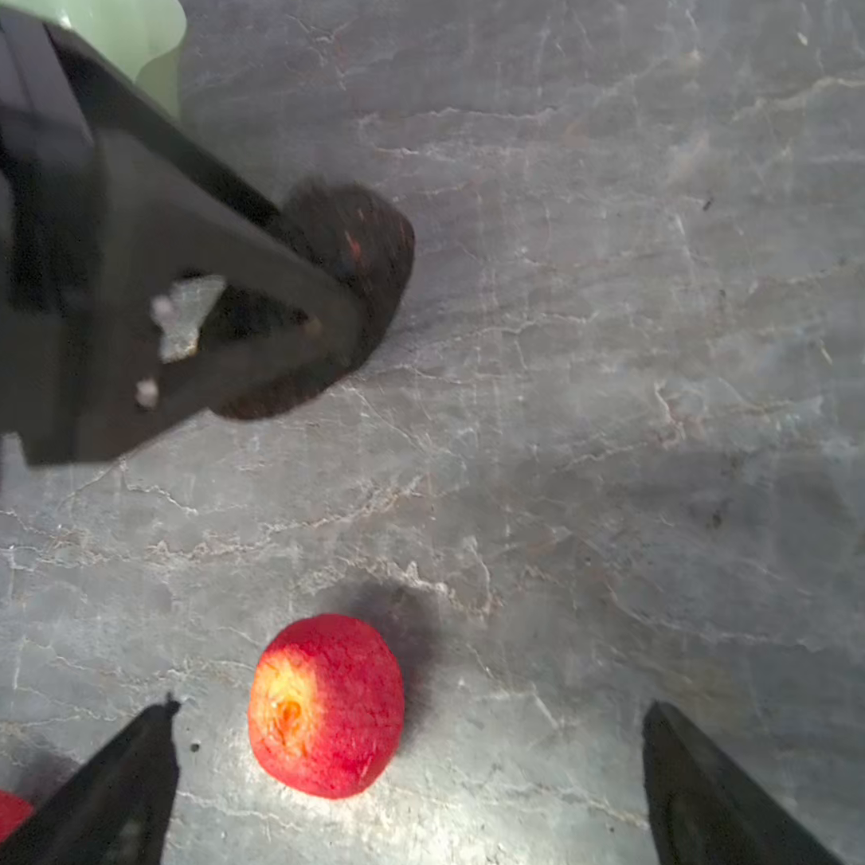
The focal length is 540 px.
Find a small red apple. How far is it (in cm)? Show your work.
Location: (327, 690)
Opposite edges: (251, 694), (403, 716)
Size in pixels = sqrt((403 - 251)^2 + (716 - 694)^2) = 154 px
Physical size: about 4.9 cm
Distance from the camera = focal length * physical size / size in pixels = 540 * 4.9 / 154 = 17.2 cm
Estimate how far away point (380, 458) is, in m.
0.227
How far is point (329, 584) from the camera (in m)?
0.220
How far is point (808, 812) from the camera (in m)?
0.153
